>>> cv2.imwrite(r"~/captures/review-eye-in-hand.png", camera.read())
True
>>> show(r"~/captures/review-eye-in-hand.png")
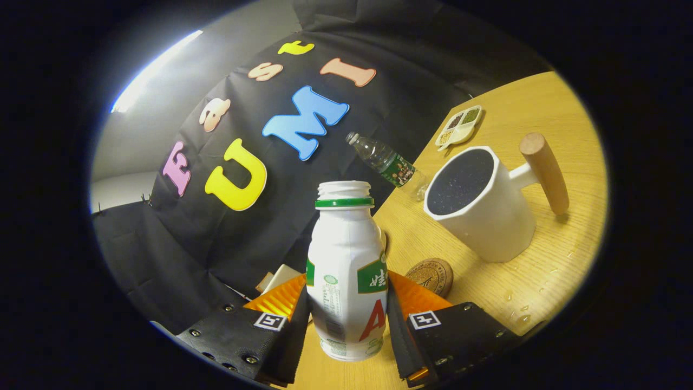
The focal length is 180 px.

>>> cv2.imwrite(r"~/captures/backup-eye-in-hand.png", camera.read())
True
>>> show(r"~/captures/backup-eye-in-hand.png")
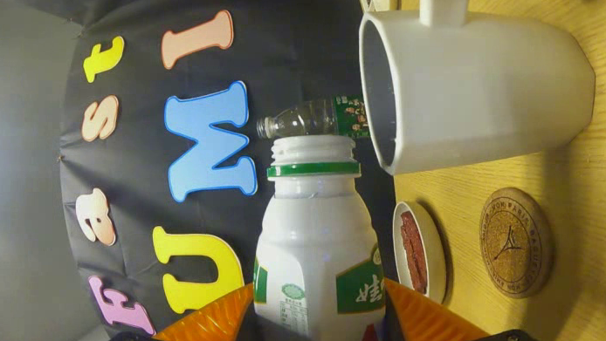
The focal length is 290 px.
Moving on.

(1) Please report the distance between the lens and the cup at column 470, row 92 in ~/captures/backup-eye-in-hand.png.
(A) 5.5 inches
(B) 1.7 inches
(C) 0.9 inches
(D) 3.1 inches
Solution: D
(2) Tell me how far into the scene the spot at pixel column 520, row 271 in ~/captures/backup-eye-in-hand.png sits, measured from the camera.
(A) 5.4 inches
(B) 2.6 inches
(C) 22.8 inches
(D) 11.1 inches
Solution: A
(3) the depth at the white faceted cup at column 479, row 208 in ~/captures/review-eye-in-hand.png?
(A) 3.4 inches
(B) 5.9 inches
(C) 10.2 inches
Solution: A
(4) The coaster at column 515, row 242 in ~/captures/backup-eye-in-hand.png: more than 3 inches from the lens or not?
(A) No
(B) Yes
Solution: B
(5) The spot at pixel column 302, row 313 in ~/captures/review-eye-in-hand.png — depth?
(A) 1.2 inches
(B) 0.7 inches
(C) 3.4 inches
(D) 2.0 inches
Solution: C
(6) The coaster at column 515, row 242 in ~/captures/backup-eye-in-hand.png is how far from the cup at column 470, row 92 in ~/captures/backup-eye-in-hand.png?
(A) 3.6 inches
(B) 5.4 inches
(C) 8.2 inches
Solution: B
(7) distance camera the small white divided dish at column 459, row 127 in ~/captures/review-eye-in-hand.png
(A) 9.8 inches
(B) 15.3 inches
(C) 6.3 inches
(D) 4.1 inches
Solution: B
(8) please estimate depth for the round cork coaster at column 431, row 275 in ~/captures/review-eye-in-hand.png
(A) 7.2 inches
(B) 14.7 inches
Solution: A
